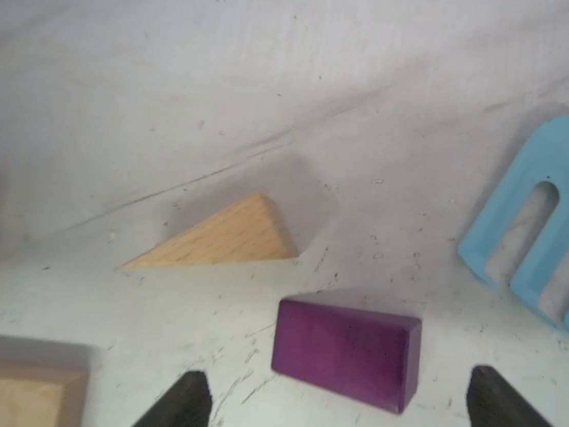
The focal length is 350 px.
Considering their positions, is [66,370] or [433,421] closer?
[433,421]

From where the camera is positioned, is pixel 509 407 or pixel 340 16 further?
pixel 340 16

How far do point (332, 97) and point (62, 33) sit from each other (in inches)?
5.76

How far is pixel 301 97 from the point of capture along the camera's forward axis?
0.170m

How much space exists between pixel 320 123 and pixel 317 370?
0.103 m

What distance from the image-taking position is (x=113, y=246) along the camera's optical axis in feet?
0.586

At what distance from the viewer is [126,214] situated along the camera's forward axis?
0.587ft

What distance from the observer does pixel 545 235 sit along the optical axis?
0.139m

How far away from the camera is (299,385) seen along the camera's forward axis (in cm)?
15.8

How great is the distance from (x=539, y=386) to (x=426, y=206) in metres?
0.086

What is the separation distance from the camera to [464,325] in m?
0.147

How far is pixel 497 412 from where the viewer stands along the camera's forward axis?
7.6cm

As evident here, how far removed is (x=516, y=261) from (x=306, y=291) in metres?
0.097

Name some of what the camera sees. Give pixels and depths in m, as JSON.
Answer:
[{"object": "wood wedge", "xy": [220, 237], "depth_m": 0.155}, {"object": "fork", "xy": [567, 221], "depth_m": 0.137}, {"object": "purple wedge", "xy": [343, 360], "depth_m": 0.140}]

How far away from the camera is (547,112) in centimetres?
14.7

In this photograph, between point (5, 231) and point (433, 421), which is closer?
point (433, 421)

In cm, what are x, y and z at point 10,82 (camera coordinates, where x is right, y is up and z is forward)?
(-13.9, 6.4, 19.8)

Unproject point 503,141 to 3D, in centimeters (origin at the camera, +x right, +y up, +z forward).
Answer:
(10.5, 3.2, 15.0)
